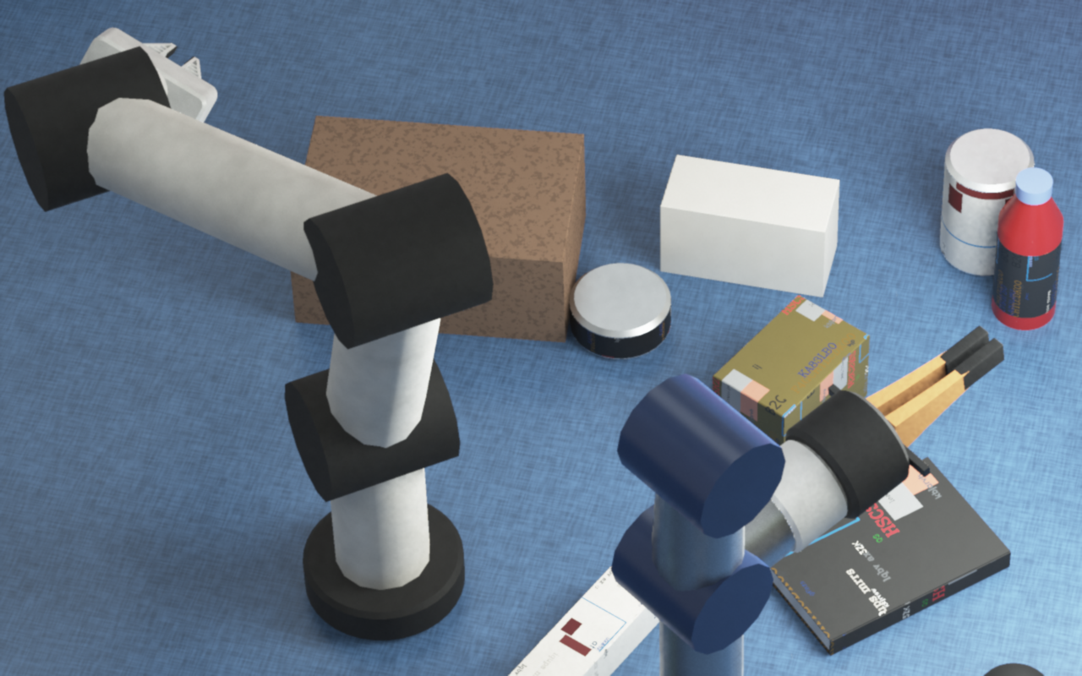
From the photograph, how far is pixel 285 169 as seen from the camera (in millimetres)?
3071

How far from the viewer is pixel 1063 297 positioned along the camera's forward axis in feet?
11.830

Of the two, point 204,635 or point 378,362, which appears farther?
point 204,635

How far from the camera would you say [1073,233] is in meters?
3.656

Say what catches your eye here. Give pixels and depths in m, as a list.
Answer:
- book (889,562): 3.393 m
- box (749,226): 3.570 m

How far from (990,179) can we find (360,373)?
68.0cm

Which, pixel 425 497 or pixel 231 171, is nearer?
pixel 231 171

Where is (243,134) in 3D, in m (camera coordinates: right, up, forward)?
(-0.262, 0.179, 3.762)

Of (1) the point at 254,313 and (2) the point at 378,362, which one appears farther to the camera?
(1) the point at 254,313

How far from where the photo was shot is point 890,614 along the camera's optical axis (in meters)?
3.362

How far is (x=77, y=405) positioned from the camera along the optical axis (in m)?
3.552

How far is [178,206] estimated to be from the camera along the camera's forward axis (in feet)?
10.225

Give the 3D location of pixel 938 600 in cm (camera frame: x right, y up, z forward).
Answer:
(31.5, -20.8, 338.7)

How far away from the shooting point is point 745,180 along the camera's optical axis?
3595 mm

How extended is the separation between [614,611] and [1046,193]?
504 millimetres

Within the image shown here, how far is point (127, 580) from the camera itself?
3424 mm

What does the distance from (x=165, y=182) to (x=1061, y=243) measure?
81.7 cm

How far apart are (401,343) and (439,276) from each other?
9.4 centimetres
